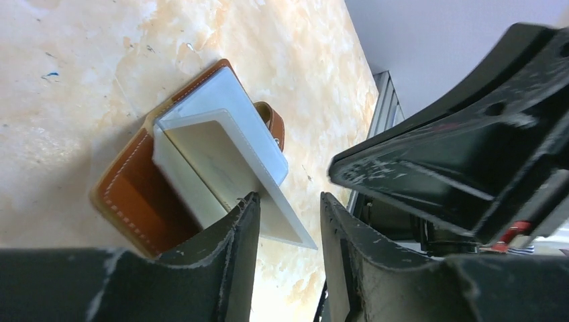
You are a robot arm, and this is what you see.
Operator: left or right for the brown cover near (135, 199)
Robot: left
